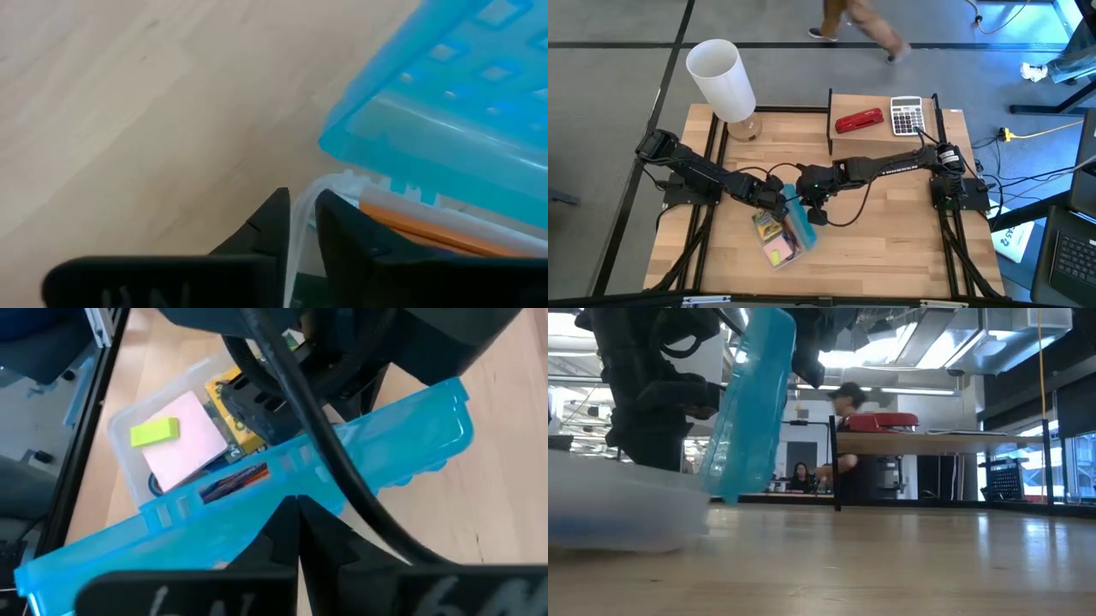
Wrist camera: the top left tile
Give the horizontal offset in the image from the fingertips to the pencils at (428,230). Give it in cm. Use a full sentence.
The TCP must translate sideways to align with the pencils at (428,230), by 6 centimeters to the right.
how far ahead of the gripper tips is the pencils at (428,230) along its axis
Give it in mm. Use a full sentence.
The approach depth from the fingertips to the pencils at (428,230) is about 16 millimeters.
